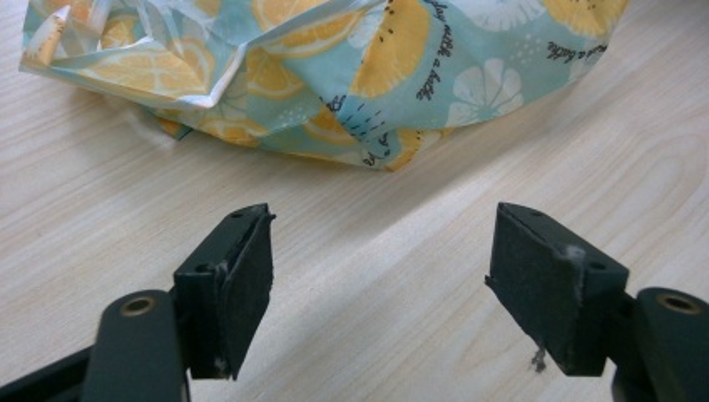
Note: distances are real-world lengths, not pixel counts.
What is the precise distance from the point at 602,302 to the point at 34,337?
0.555ft

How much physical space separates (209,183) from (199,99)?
0.129 ft

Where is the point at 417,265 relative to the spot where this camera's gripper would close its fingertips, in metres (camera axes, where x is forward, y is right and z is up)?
(0.031, 0.015, -0.019)

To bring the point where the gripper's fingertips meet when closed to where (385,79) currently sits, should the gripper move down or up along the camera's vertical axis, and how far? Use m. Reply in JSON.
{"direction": "up", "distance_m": 0.047}

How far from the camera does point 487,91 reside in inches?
5.67

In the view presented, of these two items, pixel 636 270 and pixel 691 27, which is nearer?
pixel 636 270

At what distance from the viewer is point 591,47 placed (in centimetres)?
14.6

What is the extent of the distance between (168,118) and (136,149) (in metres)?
0.023

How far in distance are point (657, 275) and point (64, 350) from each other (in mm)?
223

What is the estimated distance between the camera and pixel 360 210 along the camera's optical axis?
0.156 m

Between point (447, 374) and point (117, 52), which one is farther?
point (117, 52)

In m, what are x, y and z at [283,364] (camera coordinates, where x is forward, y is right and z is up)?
(0.123, -0.024, -0.056)

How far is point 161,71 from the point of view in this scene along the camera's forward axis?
14.7cm

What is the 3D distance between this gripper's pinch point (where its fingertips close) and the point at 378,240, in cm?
3.7

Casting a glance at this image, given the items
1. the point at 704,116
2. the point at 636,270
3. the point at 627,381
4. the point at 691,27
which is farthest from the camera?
the point at 691,27

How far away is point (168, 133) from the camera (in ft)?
0.572

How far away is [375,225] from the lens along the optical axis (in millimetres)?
152

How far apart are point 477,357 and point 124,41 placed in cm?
20.4

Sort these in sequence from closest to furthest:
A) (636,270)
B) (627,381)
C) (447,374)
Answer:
(627,381), (447,374), (636,270)

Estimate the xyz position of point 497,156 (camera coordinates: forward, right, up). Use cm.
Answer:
(17.3, 6.9, 2.1)

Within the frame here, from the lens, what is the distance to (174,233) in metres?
0.147

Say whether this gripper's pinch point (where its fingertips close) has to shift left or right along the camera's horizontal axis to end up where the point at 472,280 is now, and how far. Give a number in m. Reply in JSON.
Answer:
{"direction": "right", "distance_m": 0.036}

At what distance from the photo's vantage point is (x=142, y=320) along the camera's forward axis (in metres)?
0.061

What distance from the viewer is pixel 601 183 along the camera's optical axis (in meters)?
0.166

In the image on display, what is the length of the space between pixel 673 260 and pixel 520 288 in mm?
110

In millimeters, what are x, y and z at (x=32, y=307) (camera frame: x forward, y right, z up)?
(130, -116, -39)

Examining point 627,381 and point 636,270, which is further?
point 636,270
